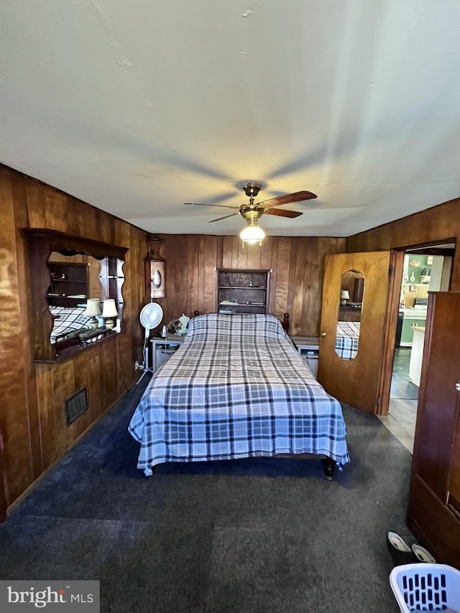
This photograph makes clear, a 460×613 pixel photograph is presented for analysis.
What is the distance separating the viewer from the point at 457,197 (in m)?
2.15

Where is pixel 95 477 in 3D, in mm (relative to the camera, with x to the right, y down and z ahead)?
(-1059, 1351, 2154)

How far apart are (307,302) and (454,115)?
128 inches

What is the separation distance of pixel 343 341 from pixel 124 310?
286 centimetres

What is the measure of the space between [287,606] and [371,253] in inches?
121

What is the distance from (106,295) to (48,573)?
233 cm

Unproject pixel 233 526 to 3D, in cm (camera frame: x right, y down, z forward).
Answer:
(3, 141, 175)

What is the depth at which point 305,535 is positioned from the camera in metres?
1.71

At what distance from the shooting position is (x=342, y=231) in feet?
12.3

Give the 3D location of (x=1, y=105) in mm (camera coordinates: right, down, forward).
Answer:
(-910, -803, 1088)

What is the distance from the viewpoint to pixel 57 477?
2.14 metres

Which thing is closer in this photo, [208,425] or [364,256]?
[208,425]

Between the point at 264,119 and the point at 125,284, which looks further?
the point at 125,284

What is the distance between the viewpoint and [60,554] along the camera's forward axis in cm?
155

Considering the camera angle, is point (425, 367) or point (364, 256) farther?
point (364, 256)

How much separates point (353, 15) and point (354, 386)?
3429 millimetres

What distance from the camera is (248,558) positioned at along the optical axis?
5.10 ft

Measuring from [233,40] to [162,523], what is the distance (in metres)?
2.42

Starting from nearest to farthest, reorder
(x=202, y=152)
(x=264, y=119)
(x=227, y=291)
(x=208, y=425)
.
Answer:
(x=264, y=119) < (x=202, y=152) < (x=208, y=425) < (x=227, y=291)

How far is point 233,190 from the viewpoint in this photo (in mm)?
2068

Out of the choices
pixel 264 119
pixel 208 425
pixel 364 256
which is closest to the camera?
pixel 264 119

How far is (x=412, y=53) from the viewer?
80cm

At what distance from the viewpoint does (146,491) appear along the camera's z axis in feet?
6.63
